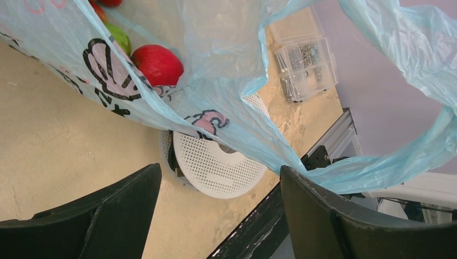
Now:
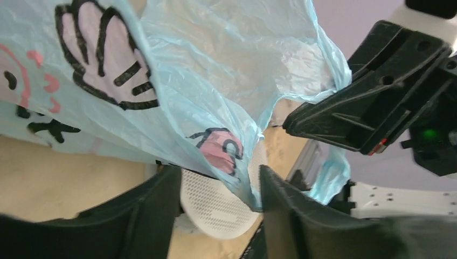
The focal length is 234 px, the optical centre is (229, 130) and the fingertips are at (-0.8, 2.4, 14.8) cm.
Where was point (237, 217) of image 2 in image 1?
[234, 182]
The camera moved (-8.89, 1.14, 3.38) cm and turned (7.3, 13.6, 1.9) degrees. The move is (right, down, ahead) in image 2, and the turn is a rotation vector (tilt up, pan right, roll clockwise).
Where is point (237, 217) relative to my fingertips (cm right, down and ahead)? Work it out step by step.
Match in image 1: (234, 182)
Lens distortion: small
Without the rotation = (234, 182) rotated by (-7.3, -13.6, -1.9) degrees = (179, 217)
Parallax in x = 179 − 237 = -58 px
Pixels from centre = 179 − 229 = -50 px
Depth = (focal length × move right − pixels from centre × move ahead) ÷ parallax = (234 × (-8.89) − (-50) × 3.38) ÷ (-58) = (-2080.26 − (-169)) ÷ (-58) = -1911.26 ÷ (-58) = 33.0 cm
Right of the camera = (x − centre x) × depth ÷ focal length = (237 − 229) × 33.0 ÷ 234 = 1.1 cm
Down from the camera = (y − centre y) × depth ÷ focal length = (217 − 130) × 33.0 ÷ 234 = 12.3 cm
From the fingertips = (right, down, depth) − fingertips = (1.1, 12.3, 33.0) − (-0.8, 2.4, 14.8) = (1.9, 9.9, 18.2) cm
Would closing now pinch that exact spot? no
